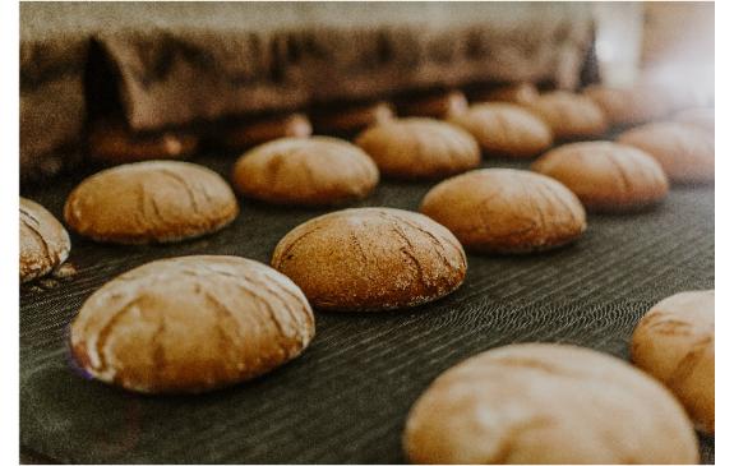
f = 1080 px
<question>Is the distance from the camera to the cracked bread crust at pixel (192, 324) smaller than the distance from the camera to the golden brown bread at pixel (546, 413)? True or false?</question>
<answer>False</answer>
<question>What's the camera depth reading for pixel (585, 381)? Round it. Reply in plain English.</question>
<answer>The depth is 29 inches.</answer>
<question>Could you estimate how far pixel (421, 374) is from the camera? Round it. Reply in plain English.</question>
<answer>35 inches, roughly.</answer>
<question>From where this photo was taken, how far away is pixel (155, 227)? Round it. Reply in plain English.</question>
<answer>Estimated at 46 inches.</answer>
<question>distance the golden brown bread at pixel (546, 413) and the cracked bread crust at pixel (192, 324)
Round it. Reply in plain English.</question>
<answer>12 inches or so.</answer>
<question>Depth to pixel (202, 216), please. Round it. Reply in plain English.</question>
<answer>Close to 47 inches.</answer>
